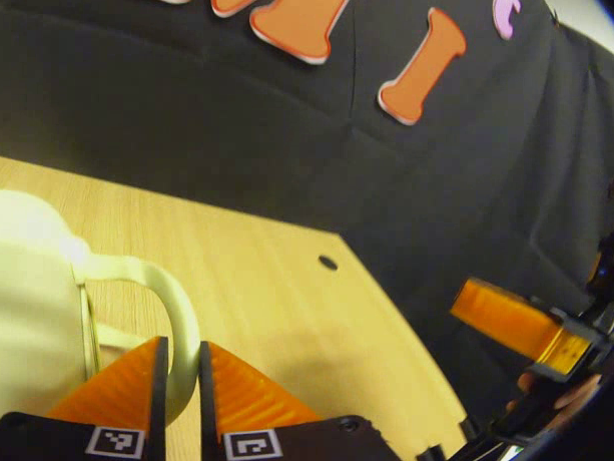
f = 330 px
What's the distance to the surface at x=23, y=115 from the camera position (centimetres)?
Approximately 33.7 centimetres.
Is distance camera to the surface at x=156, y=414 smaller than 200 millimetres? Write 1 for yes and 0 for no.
1
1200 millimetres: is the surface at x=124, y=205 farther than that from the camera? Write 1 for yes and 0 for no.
0
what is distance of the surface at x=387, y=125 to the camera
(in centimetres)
Roughly 67.6 centimetres.
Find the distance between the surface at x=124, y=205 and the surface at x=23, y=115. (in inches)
Straight line: 11.5 inches.
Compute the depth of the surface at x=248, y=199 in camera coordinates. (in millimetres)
Close to 695 millimetres.
